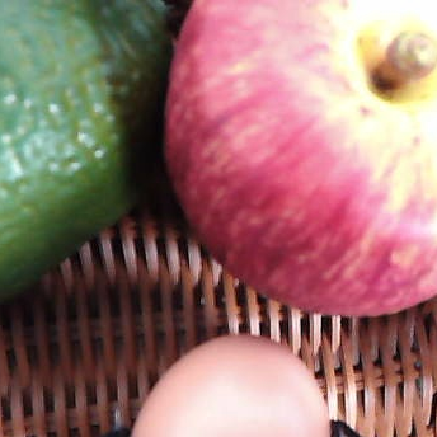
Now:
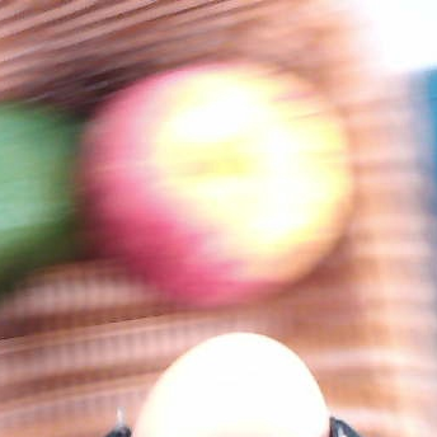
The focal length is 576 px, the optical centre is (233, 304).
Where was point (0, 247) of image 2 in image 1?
[36, 203]
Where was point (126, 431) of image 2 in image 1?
on the gripper
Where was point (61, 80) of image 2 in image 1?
out of view
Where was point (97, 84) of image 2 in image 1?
out of view
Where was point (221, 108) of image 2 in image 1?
out of view
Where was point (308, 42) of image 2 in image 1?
out of view
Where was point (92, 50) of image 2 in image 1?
out of view
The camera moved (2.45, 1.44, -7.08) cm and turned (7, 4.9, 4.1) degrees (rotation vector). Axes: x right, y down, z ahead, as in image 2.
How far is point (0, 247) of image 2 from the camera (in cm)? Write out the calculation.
Same point in image 1: (36, 203)
Lens distortion: small
Corrected for the turn = (36, 203) rotated by (-7, -4.9, -4.1) degrees = (-22, 289)
Shift in y = 289 − 247 = 42 px
Pixels from centre = 289 − 304 = -15 px
Depth = (focal length × move down − pixels from centre × move ahead) ÷ shift = (576 × 1.44 − (-15) × (-7.08)) ÷ 42 = (829.44 − 106.2) ÷ 42 = 723.24 ÷ 42 = 17.2 cm
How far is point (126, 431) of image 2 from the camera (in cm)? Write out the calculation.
Same point in image 1: it moves with the camera, so can't triangulate
Depth by eye ≈ 12.2 cm
